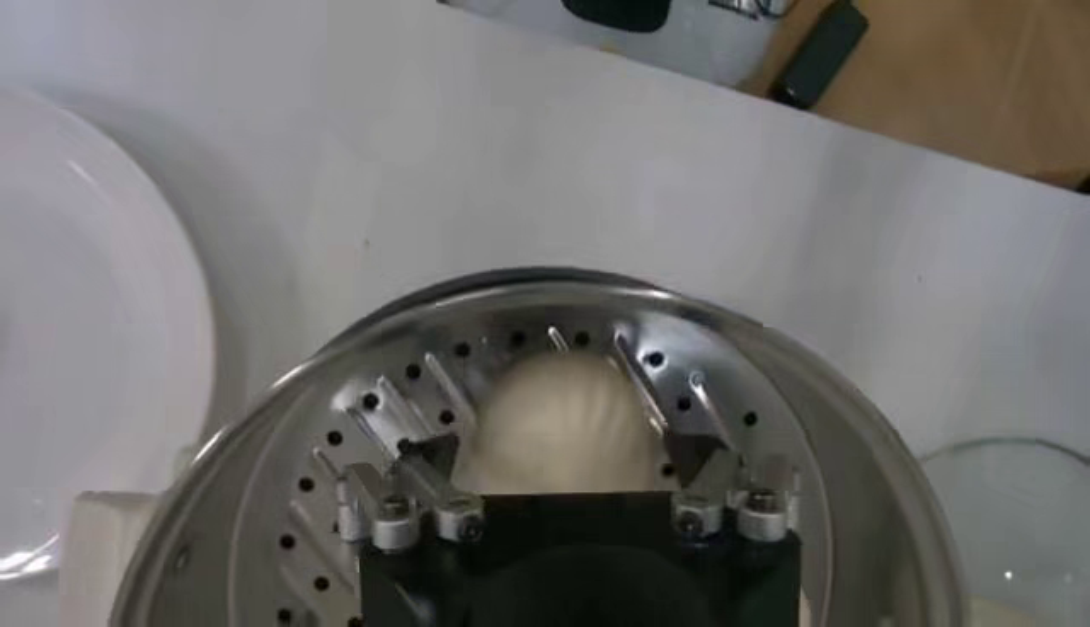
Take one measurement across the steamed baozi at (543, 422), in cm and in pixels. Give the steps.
Real size ≈ 6.9 cm
Opposite edges: (478, 424), (646, 419)
Size in the image = sqrt((646 - 478)^2 + (424 - 419)^2) = 168 px
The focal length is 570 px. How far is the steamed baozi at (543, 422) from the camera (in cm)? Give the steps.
Depth = focal length * real size / size in the image = 570 * 6.9 / 168 = 23.4 cm
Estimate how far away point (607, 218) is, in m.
0.385
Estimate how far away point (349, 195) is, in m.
0.370
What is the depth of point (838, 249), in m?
0.401
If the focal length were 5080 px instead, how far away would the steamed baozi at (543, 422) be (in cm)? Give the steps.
Depth = focal length * real size / size in the image = 5080 * 6.9 / 168 = 208.6 cm
